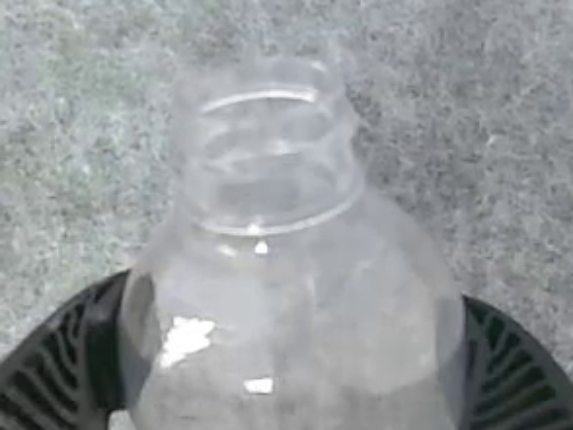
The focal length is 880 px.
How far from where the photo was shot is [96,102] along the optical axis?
0.718 ft

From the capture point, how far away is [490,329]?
0.122 meters

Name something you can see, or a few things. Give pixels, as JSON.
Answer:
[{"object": "open bottle", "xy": [266, 197]}]

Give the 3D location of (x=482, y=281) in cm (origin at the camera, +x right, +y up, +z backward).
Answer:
(4.6, -1.5, -20.6)

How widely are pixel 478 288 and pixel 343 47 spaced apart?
0.068 metres

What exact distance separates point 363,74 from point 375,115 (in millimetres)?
11

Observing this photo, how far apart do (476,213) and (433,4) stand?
54 millimetres

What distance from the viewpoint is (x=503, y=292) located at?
0.673ft

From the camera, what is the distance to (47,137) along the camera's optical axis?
8.60 inches

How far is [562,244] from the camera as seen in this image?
20.6 centimetres

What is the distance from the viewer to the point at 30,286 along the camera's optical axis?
0.213 metres

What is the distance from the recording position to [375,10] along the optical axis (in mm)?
219

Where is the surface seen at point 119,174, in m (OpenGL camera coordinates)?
(-0.041, 0.010, -0.216)

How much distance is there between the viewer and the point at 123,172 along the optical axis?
0.216m

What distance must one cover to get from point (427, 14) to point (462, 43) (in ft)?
0.038
